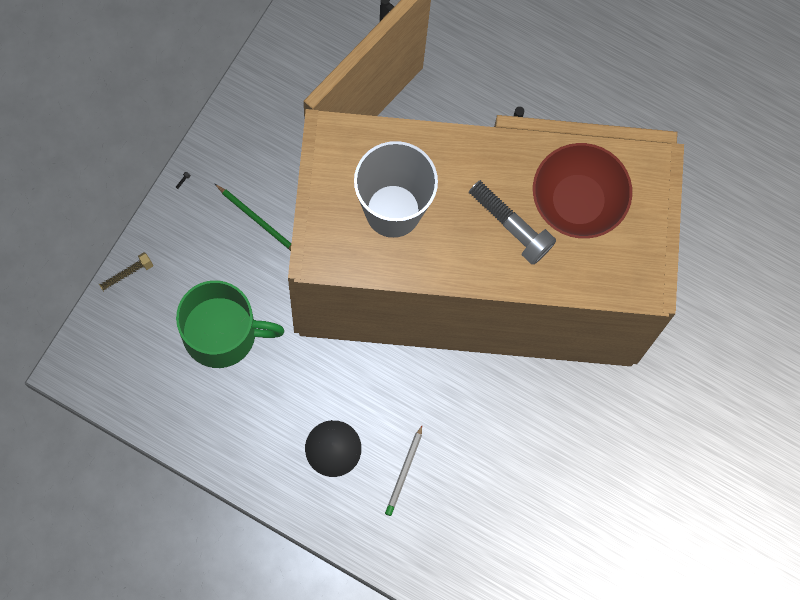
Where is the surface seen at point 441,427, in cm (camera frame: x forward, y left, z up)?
(217.1, -5.0, -15.3)

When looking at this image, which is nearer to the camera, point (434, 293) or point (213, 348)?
point (434, 293)

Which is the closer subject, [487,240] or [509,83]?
[487,240]

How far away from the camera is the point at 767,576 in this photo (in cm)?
214.0

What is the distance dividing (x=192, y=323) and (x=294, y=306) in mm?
182

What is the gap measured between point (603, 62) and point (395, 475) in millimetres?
590

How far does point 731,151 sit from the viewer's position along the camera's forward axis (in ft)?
7.442

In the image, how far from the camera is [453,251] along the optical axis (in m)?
1.955

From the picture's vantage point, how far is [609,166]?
6.434 ft

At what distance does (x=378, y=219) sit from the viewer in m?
1.865

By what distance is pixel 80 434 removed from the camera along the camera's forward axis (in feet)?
10.028

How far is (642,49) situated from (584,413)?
1.566 ft

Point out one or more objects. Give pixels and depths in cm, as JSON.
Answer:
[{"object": "bowl", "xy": [582, 190], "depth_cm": 197.2}, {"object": "bolt", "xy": [128, 271], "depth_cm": 219.3}]

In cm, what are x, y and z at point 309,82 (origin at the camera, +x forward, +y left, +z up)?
(227.3, 11.4, 27.3)

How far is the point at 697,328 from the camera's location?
7.255 ft

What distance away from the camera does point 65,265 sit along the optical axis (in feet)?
10.260

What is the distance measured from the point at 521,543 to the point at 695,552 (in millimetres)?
207
